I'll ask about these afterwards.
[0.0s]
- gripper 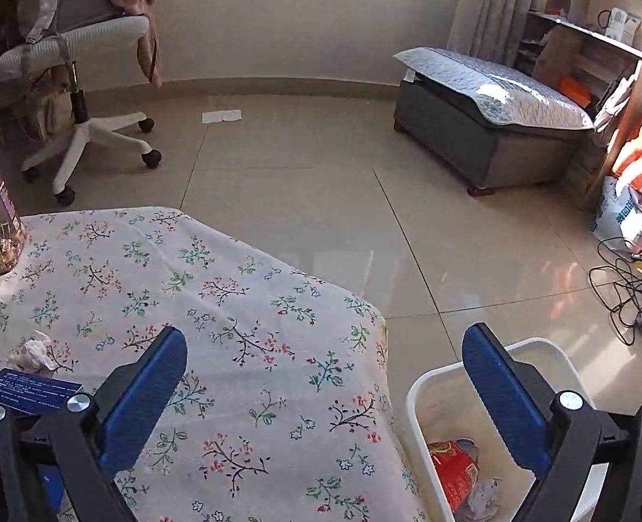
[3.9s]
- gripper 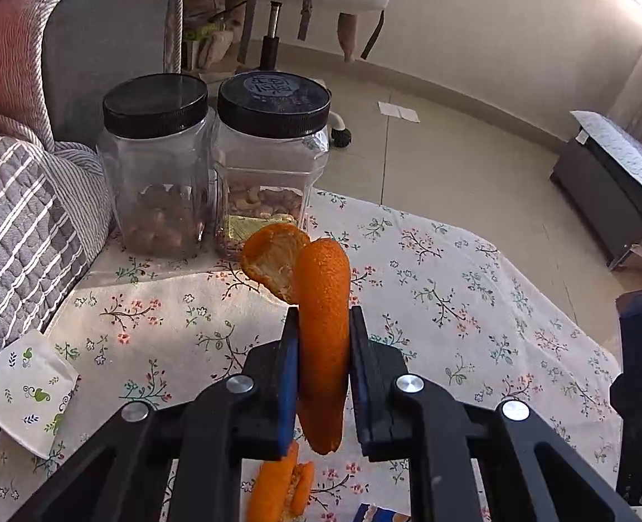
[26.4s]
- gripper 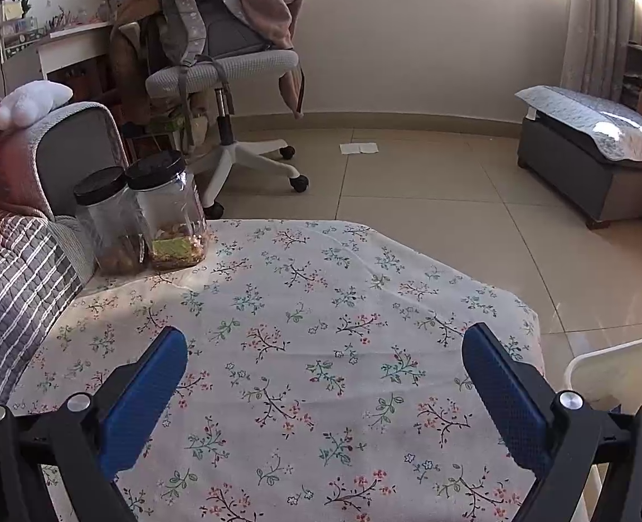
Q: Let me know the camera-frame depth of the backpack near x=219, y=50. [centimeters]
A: 86.5 centimeters, roughly.
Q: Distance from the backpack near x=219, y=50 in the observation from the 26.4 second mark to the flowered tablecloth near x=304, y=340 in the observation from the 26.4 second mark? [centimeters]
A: I get 91.2 centimeters.
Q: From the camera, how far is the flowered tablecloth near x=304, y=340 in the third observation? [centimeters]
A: 38.7 centimeters, roughly.
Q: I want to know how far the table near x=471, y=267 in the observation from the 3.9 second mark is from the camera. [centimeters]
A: Its depth is about 38.7 centimeters.
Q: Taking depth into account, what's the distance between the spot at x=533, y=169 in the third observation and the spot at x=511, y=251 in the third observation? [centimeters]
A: roughly 58.9 centimeters
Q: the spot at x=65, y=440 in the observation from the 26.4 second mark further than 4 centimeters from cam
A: Yes.
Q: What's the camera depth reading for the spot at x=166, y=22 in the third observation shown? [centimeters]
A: Somewhere near 87.0 centimeters.
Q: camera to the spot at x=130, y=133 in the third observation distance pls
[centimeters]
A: Looks like 143.3 centimeters.
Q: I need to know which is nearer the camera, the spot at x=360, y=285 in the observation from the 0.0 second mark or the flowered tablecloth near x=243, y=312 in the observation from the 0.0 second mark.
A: The flowered tablecloth near x=243, y=312 in the observation from the 0.0 second mark, it seems.
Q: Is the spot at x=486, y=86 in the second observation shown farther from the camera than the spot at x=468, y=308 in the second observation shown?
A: Yes.
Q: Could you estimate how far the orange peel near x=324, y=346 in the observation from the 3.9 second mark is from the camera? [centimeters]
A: The depth is 9.9 centimeters.
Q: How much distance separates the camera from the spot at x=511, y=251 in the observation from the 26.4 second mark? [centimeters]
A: 87.9 centimeters from the camera.
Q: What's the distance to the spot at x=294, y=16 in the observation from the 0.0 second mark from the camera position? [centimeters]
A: Roughly 131.2 centimeters from the viewpoint.
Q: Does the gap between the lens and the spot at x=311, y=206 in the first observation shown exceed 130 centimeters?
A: No.
